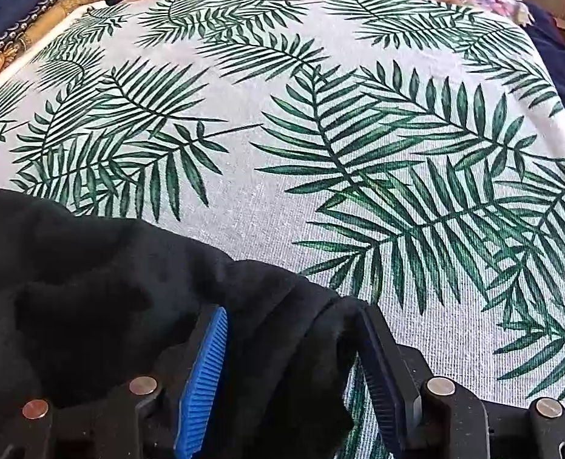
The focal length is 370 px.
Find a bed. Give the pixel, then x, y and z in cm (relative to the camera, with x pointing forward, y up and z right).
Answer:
(416, 122), at (17.6, 5.4, 6.8)

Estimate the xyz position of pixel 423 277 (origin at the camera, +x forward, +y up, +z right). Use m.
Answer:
(0.128, -0.017, 0.051)

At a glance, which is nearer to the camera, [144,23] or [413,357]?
[413,357]

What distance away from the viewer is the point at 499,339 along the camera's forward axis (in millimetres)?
110

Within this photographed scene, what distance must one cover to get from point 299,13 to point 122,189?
203mm

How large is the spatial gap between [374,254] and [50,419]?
0.116 m

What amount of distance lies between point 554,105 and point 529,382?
17.0cm

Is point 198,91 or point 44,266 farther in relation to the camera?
point 198,91

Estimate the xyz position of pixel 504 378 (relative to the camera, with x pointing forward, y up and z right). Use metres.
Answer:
(0.102, -0.050, 0.073)

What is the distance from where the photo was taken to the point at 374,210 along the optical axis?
147 mm

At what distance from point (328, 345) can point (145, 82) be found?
0.671ft

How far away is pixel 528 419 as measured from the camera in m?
0.060

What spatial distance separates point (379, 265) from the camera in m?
0.133

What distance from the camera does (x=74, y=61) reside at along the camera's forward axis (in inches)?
10.66

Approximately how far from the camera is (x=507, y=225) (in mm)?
137

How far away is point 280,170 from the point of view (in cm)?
16.4

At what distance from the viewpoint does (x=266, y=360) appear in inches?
4.12

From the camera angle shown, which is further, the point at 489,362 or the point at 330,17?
the point at 330,17

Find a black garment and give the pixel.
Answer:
(64,268)
